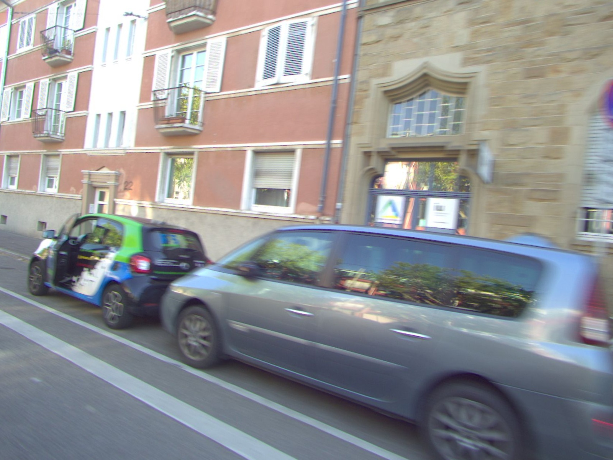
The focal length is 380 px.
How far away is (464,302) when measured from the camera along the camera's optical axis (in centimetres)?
273

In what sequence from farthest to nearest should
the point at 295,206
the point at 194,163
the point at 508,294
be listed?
the point at 194,163, the point at 295,206, the point at 508,294

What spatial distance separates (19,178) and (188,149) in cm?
1130

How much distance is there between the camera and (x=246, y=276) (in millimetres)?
3750

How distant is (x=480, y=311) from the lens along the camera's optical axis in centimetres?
272

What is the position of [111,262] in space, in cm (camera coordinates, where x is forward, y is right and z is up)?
(540, -277, -44)

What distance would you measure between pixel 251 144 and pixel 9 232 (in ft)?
47.2

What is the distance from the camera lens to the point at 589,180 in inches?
249

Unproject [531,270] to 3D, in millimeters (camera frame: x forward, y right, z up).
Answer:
(2635, 1582, -275)

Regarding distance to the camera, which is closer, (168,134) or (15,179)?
(168,134)

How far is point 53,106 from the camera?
16.4 meters

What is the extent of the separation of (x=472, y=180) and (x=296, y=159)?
3995 mm

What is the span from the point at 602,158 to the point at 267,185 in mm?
7144

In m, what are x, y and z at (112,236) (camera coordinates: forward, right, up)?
(5.82, -2.97, -0.09)

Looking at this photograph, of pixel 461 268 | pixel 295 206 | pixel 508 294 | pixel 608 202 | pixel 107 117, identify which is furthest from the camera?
pixel 107 117

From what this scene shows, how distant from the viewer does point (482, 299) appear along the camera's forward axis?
278 centimetres

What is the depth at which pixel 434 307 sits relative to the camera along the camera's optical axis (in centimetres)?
285

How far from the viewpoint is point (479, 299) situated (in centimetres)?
273

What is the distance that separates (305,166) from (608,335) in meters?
7.23

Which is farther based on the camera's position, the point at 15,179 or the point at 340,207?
the point at 15,179

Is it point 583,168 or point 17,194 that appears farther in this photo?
point 17,194

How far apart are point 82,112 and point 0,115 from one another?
7.75 m

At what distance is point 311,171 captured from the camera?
354 inches
